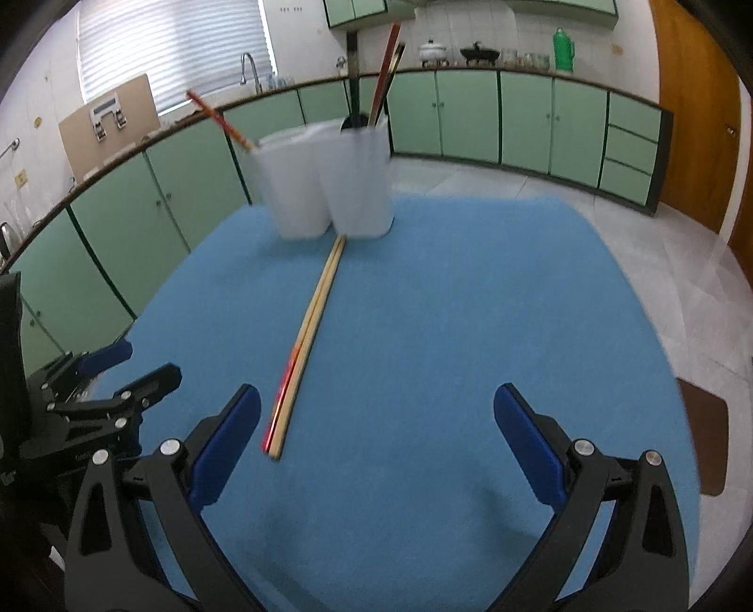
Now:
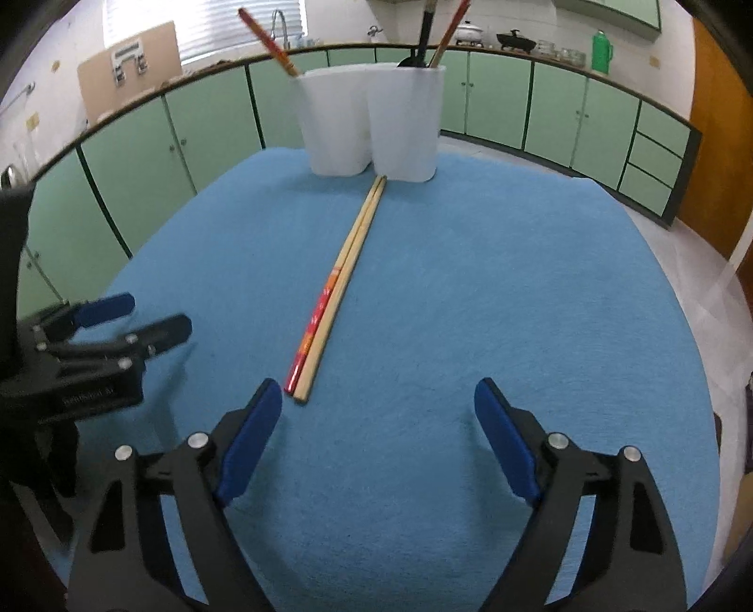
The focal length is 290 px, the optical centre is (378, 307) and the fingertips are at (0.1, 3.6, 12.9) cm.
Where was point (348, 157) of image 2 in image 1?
[309, 221]
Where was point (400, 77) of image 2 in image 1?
[342, 143]
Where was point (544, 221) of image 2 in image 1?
[500, 259]
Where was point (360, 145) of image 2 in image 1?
[319, 208]
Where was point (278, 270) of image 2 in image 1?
[253, 342]
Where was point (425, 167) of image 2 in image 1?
[381, 221]
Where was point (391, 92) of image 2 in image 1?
[337, 157]
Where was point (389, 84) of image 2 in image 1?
[333, 150]
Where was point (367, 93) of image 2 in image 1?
[316, 161]
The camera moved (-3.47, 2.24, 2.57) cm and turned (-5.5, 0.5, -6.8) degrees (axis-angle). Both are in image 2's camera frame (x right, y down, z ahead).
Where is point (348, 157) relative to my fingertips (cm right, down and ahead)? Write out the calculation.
In image 1: (309, 221)
Lens distortion: large, but it has little effect on this depth
Without the rotation = (309, 221) rotated by (5.5, -0.5, 6.8) degrees = (317, 181)
Parallax in x = 317 - 348 = -31 px
Pixels from centre = 317 - 378 = -61 px
Depth = (focal length * move right - pixels from centre * move ahead) / parallax = (290 * (-3.47) - (-61) * 2.57) / (-31) = (-1006.3 - (-156.77)) / (-31) = -849.53 / (-31) = 27.4 cm
Right of the camera ≈ -3.2 cm
Down from the camera ≈ -15.6 cm
From the fingertips = (right, down, depth) - fingertips = (-3.2, -15.6, 27.4) - (0.1, 3.6, 12.9) = (-3.3, -19.2, 14.5) cm
Between the fingers? no
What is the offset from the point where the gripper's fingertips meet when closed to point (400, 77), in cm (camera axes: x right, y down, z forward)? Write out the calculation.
In image 1: (342, 143)
Lens distortion: too large to triangulate
Estimated depth ≈ 18.9 cm
Right of the camera ≈ 1.9 cm
Down from the camera ≈ -19.6 cm
From the fingertips = (right, down, depth) - fingertips = (1.9, -19.6, 18.9) - (0.1, 3.6, 12.9) = (1.8, -23.2, 6.0) cm
Between the fingers? no
